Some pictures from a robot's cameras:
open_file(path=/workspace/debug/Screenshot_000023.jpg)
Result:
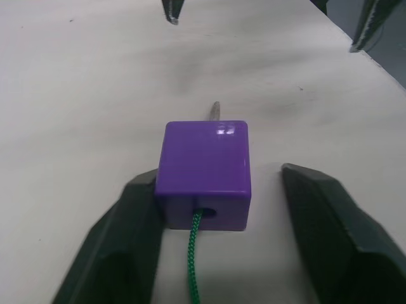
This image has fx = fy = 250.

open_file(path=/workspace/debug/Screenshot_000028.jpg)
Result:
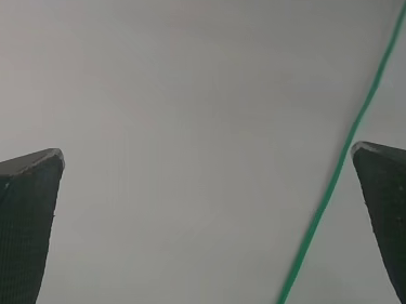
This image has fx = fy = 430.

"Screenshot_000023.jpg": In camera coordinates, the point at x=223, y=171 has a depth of 7.6 centimeters.
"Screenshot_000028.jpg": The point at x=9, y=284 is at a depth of 6.8 centimeters.
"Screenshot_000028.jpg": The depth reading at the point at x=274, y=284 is 18.0 centimeters.
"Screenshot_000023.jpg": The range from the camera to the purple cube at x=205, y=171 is 7.6 centimeters.
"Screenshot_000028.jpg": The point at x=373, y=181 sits 9.6 centimeters from the camera.
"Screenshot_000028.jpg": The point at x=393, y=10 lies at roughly 25.1 centimeters from the camera.
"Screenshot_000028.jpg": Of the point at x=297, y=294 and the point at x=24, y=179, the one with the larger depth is the point at x=297, y=294.
